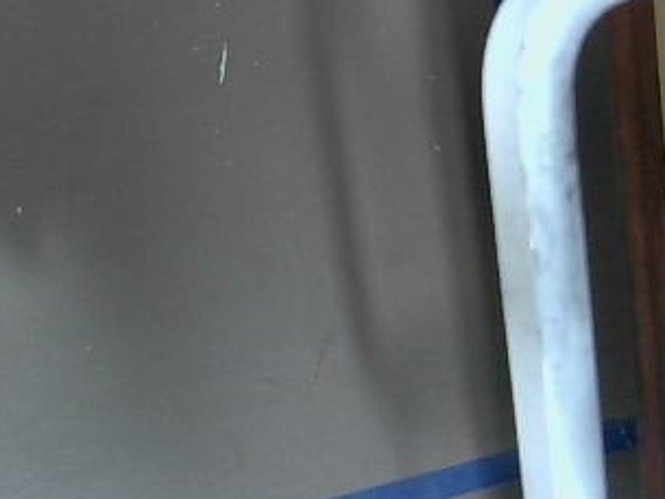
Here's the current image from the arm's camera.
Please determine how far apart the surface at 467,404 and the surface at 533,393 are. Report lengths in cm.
Approximately 15.4 cm
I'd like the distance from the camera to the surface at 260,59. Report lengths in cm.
Approximately 26.5 cm
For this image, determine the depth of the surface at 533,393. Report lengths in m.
Approximately 0.153 m
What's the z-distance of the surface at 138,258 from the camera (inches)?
Approximately 10.5 in
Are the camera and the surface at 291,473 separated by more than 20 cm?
Yes
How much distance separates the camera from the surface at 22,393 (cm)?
Approximately 26.5 cm
